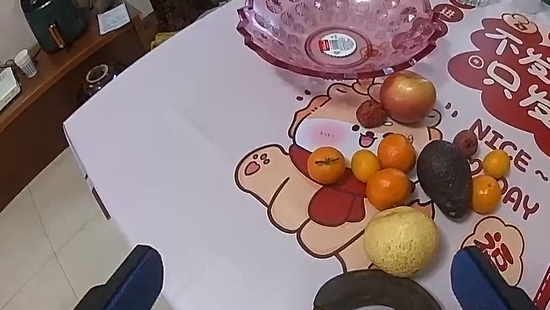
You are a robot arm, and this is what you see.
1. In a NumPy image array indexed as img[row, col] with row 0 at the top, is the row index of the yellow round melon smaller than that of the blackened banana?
yes
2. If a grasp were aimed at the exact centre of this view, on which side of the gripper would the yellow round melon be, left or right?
right
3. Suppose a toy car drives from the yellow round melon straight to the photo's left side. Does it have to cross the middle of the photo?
yes
